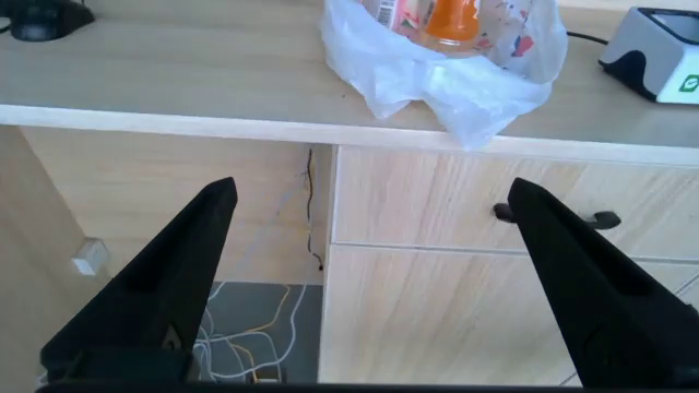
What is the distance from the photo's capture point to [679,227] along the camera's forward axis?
41.2cm

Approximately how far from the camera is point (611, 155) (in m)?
0.34

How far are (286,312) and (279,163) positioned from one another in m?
0.54

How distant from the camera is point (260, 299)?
121.9 cm

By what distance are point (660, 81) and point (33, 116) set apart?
1.986 feet

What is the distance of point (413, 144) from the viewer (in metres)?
0.32

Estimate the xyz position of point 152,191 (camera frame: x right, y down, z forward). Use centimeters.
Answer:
(-55.1, -3.8, 98.1)

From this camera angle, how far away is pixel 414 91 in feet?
0.95

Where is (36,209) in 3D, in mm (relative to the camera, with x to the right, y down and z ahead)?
(-804, 8, 905)

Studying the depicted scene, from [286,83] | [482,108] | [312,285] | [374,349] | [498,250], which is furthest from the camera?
[312,285]

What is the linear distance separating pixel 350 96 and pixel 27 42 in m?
0.36

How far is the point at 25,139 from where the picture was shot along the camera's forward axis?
856mm

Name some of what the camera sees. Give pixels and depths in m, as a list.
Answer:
- bag (459, 75): 0.285 m

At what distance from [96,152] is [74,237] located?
322mm

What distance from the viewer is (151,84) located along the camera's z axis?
0.34 m

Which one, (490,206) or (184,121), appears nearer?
(184,121)

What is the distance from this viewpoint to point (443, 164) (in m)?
0.34

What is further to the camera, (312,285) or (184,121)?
(312,285)
